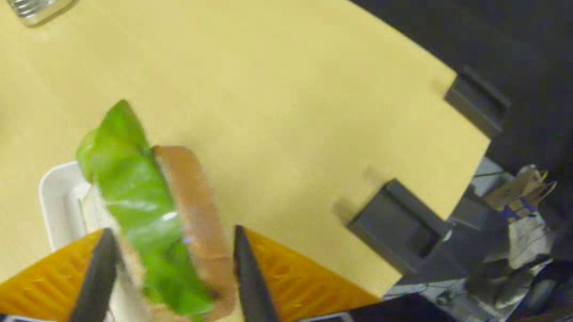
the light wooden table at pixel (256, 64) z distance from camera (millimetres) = 307
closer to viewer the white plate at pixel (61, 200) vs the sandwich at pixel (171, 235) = sandwich
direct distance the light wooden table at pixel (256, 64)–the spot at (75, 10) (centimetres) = 24
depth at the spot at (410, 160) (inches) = 11
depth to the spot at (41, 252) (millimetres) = 208
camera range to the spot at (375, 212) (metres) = 0.25
